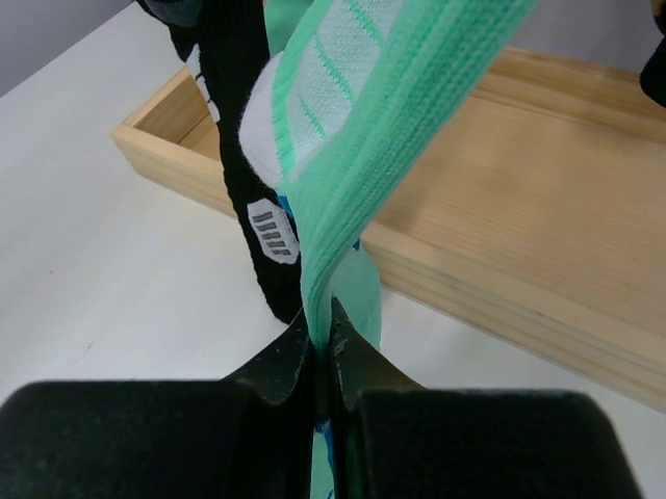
Which one is closer up, pixel x=603, y=185 or pixel x=335, y=334?
Options: pixel x=335, y=334 | pixel x=603, y=185
Answer:
pixel x=335, y=334
Which one is closer up, pixel x=74, y=163 or pixel x=306, y=329?
Options: pixel x=306, y=329 | pixel x=74, y=163
Answer:
pixel x=306, y=329
Which one is closer up, pixel x=329, y=57 or pixel x=68, y=180?
Options: pixel x=329, y=57 | pixel x=68, y=180
Answer:
pixel x=329, y=57
Please report the distance between the lens and pixel x=171, y=227.
Options: 323.2 centimetres | 73.4 centimetres | 35.0 centimetres | 154.1 centimetres
Answer:
35.0 centimetres
What distance separates pixel x=603, y=185 from pixel x=329, y=57?
Options: 31.2 centimetres | 125.7 centimetres | 252.3 centimetres | 62.6 centimetres
Answer:
31.2 centimetres
Calculate the distance from pixel x=68, y=180 to pixel x=74, y=163.
Options: 2.3 centimetres | 4.9 centimetres | 1.1 centimetres
Answer:
2.3 centimetres
